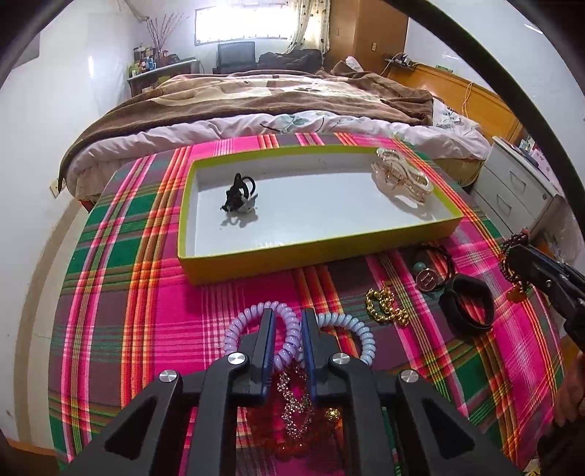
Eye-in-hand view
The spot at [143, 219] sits 0.210 m from the camera.
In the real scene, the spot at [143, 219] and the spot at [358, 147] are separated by 0.284 m, point to point.
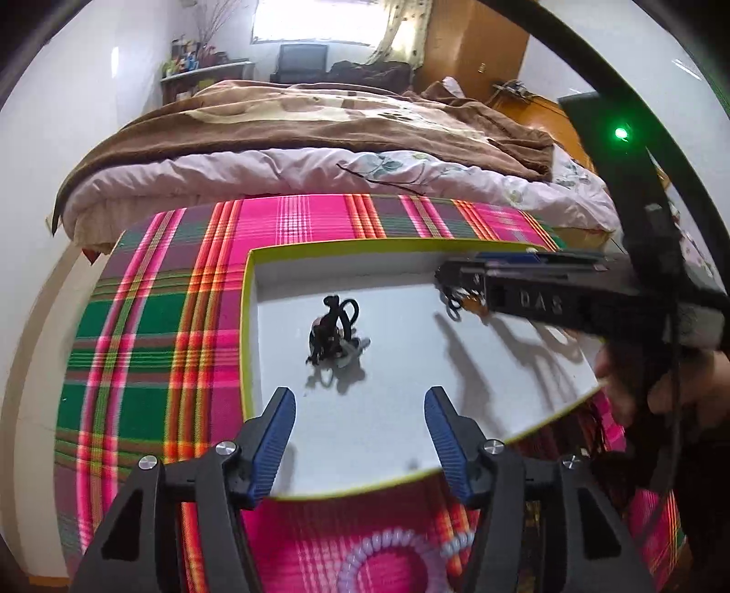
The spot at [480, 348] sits 0.189 m from the camera.
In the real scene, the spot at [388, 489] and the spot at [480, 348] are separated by 0.117 m, point to point.
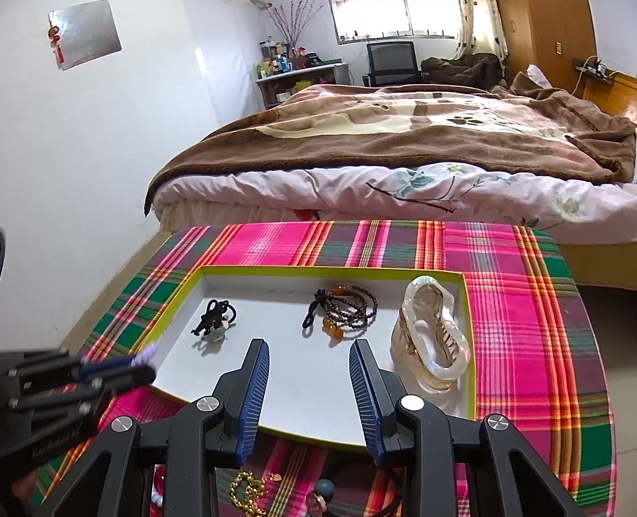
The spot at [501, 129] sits 0.800 m from the camera.
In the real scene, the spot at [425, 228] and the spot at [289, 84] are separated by 2.546 m, point to point.
